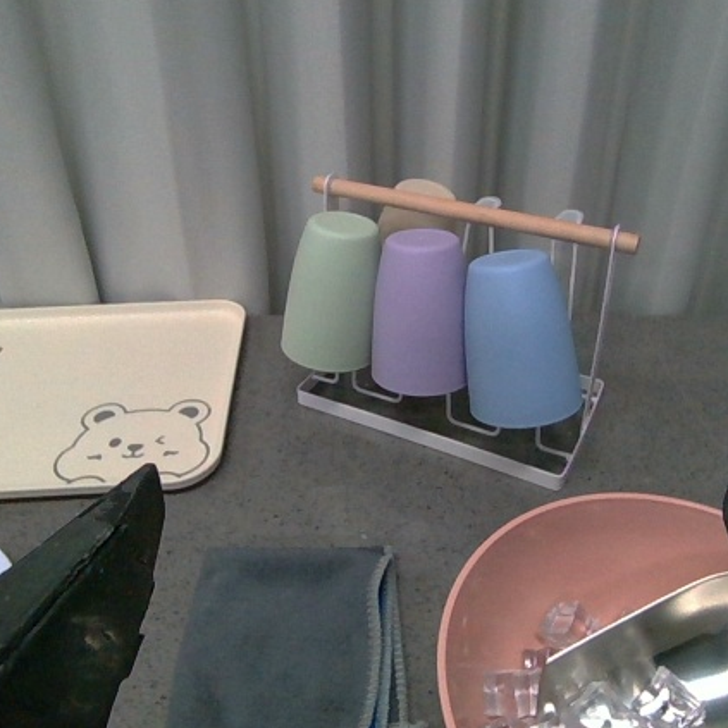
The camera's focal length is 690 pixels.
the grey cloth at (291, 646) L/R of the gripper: left
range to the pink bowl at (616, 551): 362 millimeters
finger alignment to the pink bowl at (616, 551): 120 millimeters to the right / 214 millimeters down
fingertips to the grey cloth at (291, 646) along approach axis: 166 millimeters
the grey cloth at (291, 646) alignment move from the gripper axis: 55 millimeters to the left / 277 millimeters down
